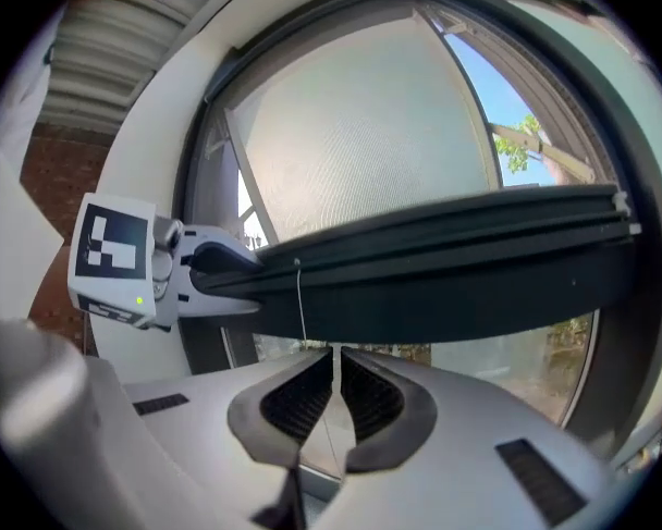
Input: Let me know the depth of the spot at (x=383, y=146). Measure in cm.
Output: The camera is 39.8 centimeters from the spot at (x=383, y=146).
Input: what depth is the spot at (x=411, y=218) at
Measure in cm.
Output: Looks like 12.9 centimeters.
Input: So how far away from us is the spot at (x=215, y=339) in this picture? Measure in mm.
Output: I'd say 419 millimeters.
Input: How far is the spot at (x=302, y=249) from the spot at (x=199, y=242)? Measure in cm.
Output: They're about 11.5 centimeters apart.
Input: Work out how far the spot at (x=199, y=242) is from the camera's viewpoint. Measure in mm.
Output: Roughly 153 millimeters.
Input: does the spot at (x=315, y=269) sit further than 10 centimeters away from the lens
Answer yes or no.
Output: yes
